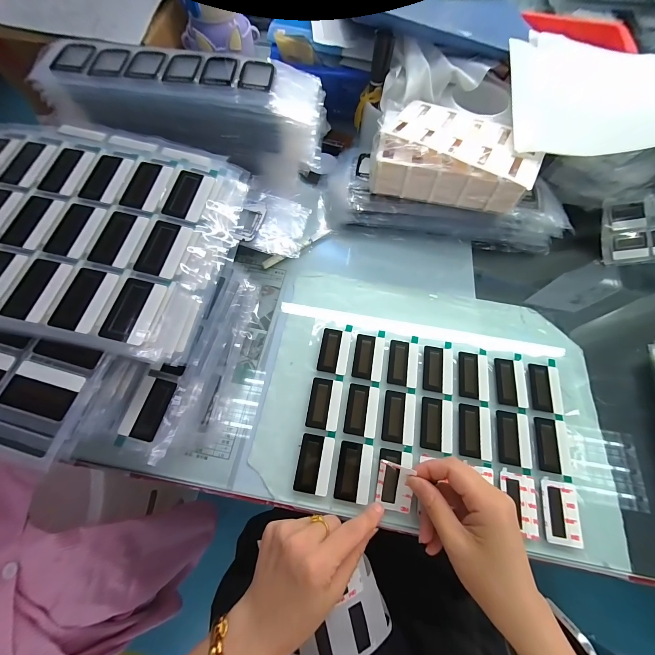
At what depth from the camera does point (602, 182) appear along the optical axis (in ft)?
1.212

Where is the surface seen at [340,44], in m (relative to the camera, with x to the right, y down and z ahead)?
(0.019, -0.407, 0.404)

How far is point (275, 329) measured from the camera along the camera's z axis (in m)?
0.353

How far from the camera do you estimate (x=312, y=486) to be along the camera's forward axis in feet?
0.918

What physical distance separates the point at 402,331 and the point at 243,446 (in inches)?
8.94

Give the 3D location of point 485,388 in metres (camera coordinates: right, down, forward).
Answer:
(0.180, 0.069, 0.321)

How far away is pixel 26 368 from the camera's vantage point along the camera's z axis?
225mm

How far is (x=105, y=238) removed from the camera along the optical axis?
0.253m

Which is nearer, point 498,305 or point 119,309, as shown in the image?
point 119,309

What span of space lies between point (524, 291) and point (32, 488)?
1.923 meters

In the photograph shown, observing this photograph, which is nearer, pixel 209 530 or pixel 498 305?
pixel 498 305

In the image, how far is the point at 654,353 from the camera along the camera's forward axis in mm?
338

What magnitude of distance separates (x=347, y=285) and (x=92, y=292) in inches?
10.48

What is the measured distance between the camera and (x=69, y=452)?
217 mm

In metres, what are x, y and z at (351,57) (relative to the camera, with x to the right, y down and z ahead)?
(0.036, -0.401, 0.417)

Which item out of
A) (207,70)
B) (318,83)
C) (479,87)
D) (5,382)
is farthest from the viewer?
(479,87)

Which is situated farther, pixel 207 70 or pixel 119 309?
pixel 207 70

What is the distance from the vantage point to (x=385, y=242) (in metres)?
0.410

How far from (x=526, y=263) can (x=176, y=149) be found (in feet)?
5.493

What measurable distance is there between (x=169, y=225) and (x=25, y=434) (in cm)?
19.7

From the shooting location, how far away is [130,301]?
0.232 meters

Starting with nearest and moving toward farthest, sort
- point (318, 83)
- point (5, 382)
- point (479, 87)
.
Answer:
1. point (5, 382)
2. point (318, 83)
3. point (479, 87)

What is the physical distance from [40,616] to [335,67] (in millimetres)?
867
